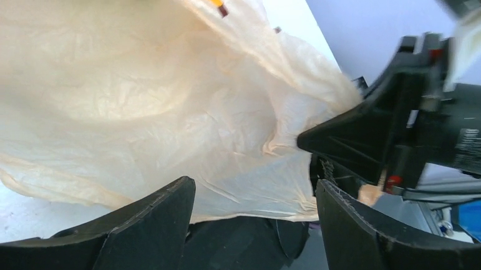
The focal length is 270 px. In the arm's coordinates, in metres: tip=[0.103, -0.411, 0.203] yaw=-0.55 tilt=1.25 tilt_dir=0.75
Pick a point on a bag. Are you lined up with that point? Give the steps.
Bag: at (160, 90)
Spot straight below the gripper: (149, 203)
Offset right in the image ≈ -0.006 m, after correcting for the viewing angle (in raw pixels, the point is right of the landing spot)
Offset up in the image ≈ 0.131 m
Image right, in the arm's axes = (cos(yaw), sin(yaw)) = (cos(-0.55), sin(-0.55)) = (0.853, -0.523)
Image up, in the arm's axes = (-sin(yaw), cos(yaw)) = (0.523, 0.853)
Move = offset right × image right + offset up × image up = -0.006 × (0.853, -0.523) + 0.131 × (0.523, 0.853) = (0.063, 0.115) m
New position = tip + move = (0.103, -0.411) + (0.063, 0.115) = (0.166, -0.296) m
Length of the move = √(0.063² + 0.115²) = 0.131 m
Lined up (within 0.02 m)? 0.131 ≥ 0.02, so no
